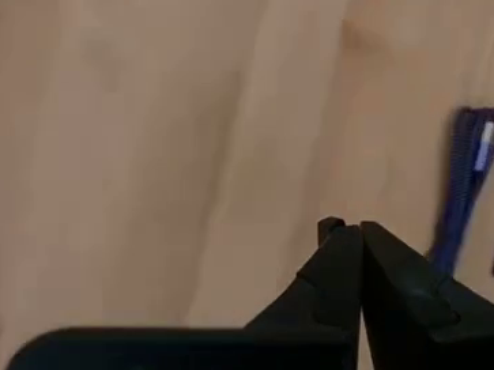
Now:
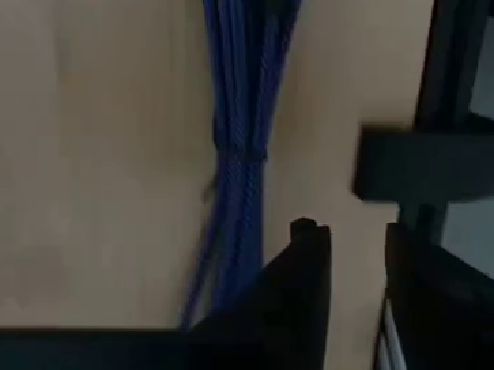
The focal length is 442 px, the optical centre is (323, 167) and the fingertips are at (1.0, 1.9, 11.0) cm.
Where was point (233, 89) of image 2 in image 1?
[450, 211]
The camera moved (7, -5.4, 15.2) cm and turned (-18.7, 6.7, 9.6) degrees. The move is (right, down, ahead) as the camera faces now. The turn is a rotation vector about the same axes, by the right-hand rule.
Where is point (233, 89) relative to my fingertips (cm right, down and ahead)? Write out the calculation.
In image 1: (450, 211)
Lens distortion: small
With the camera's turn undone = (450, 211) rotated by (18.7, -6.7, -9.6) degrees = (392, 48)
Shift in x = 392 - 233 = 159 px
Pixels from centre = 392 - 323 = 69 px
Depth = (focal length * move right - pixels from centre * move ahead) / shift = (442 * 7 - 69 * 15.2) / 159 = (3094 - 1048.8) / 159 = 2045.2 / 159 = 12.9 cm
Right of the camera = (x - centre x) * depth / focal length = (233 - 323) * 12.9 / 442 = -2.6 cm
Down from the camera = (y - centre y) * depth / focal length = (89 - 167) * 12.9 / 442 = -2.3 cm
From the fingertips = (right, down, depth) - fingertips = (-2.6, -2.3, 12.9) - (1.0, 1.9, 11.0) = (-3.6, -4.2, 1.9) cm
Between the fingers? no
